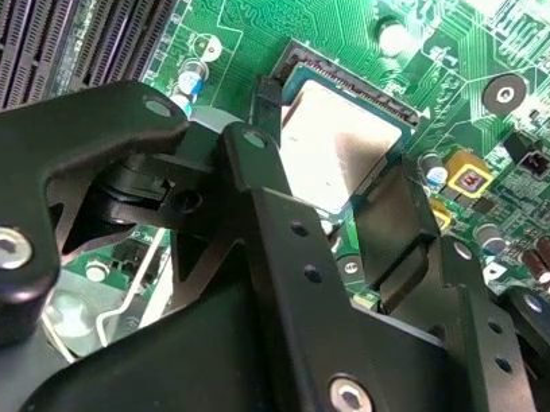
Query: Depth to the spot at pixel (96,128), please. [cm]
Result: 9.5
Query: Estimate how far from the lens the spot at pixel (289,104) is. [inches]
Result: 5.6
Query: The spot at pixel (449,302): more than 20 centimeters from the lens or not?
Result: No.
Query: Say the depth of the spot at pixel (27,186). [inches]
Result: 3.0
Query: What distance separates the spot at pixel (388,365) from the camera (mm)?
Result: 84
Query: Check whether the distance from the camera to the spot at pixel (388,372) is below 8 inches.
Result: Yes.
